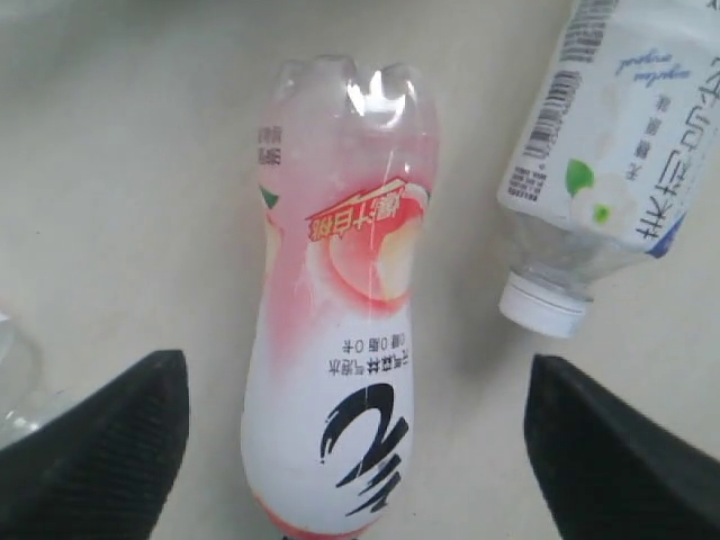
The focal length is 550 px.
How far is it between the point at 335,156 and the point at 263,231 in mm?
89

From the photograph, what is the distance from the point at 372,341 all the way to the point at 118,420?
0.097 m

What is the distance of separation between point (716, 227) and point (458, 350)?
0.123m

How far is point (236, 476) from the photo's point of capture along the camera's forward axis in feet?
0.867

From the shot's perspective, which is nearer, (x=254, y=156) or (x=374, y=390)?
(x=374, y=390)

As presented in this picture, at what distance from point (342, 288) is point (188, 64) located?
0.134 m

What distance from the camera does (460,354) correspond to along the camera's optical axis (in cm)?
25.3

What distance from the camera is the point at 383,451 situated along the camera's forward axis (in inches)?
7.05

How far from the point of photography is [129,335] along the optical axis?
0.844 feet

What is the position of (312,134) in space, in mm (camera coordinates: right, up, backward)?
(-14, 34, -171)

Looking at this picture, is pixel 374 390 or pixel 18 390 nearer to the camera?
pixel 374 390

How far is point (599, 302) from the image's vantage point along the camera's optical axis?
24.8 cm

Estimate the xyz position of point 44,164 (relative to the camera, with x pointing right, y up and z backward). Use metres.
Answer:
(-0.140, 0.036, -0.249)

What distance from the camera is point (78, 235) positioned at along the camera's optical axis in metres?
0.252

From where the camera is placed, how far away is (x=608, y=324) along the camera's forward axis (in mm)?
249

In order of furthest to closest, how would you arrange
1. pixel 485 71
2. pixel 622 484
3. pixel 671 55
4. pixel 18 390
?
1. pixel 18 390
2. pixel 485 71
3. pixel 671 55
4. pixel 622 484

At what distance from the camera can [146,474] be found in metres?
0.099

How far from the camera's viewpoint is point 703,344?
0.249m

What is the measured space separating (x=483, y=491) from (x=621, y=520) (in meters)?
0.195

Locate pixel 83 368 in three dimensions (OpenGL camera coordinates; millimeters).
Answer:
(-127, -57, -260)

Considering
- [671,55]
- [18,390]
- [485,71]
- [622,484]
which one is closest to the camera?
[622,484]

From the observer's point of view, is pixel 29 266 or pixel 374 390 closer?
pixel 374 390

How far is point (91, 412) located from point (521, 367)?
0.204 metres
